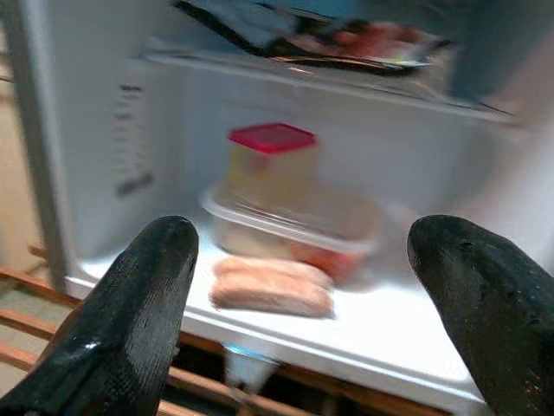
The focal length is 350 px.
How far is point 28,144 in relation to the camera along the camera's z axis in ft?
0.906

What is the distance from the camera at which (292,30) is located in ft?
1.015

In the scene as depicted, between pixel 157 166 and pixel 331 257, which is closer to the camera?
pixel 331 257

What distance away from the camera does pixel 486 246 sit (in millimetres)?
73

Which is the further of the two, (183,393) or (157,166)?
(157,166)

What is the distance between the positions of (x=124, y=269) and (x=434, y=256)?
7.2 centimetres

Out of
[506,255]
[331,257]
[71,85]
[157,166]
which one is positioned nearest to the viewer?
[506,255]

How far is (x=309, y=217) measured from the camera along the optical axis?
0.360m

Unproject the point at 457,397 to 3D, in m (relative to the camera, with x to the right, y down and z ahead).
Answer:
(0.137, 0.148, 0.264)

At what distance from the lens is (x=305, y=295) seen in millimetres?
303

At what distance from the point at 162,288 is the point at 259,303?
0.241 metres

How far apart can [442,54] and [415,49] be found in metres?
0.024

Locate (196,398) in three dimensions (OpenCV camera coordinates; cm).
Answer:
(-6.7, 16.2, 28.8)

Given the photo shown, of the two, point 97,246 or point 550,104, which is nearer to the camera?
point 550,104

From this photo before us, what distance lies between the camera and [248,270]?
12.35 inches

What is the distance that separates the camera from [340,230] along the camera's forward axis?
0.344 meters

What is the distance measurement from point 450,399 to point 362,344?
2.94 inches

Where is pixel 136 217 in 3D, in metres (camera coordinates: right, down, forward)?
(-0.158, 0.017, 0.390)

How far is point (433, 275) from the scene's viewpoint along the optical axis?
89mm

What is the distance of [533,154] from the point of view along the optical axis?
0.819ft

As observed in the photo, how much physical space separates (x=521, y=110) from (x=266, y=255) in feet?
0.836

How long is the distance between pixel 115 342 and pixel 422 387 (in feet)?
0.940

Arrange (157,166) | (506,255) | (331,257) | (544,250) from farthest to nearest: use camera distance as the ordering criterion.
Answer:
(157,166) → (331,257) → (544,250) → (506,255)
